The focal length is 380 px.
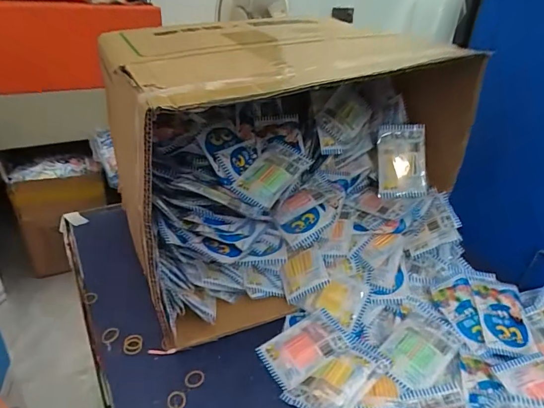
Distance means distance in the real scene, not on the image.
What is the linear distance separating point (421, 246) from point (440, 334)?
0.113m

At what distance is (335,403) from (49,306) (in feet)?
3.869

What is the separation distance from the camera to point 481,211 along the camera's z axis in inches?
30.82

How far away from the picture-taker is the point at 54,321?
1217 mm

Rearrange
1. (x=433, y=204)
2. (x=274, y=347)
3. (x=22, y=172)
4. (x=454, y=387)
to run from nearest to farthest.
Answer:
(x=454, y=387)
(x=274, y=347)
(x=433, y=204)
(x=22, y=172)

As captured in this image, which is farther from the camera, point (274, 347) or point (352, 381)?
point (274, 347)

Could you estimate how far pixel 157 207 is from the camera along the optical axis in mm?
460

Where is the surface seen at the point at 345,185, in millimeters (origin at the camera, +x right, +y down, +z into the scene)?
(104, -26, 538)

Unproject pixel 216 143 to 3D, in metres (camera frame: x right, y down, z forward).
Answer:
(-0.076, -0.083, 0.525)

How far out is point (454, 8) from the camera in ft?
8.041

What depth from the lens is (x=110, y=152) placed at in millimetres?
1214

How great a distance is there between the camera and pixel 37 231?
128.3 cm

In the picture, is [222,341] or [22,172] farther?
[22,172]

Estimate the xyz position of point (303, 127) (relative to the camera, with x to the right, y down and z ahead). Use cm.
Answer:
(4.6, -11.1, 55.9)

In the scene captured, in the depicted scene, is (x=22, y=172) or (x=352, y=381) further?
(x=22, y=172)

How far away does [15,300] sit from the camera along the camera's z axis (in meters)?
1.309

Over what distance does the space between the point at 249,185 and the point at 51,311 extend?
108.1 centimetres

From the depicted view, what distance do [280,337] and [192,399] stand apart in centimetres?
12.6

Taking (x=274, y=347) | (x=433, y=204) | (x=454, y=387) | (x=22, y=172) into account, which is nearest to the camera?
(x=454, y=387)

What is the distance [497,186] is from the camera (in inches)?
29.74

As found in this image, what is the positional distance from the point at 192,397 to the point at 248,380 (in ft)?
0.207

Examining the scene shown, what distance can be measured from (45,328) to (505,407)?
1.263 metres

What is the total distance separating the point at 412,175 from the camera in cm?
55.0
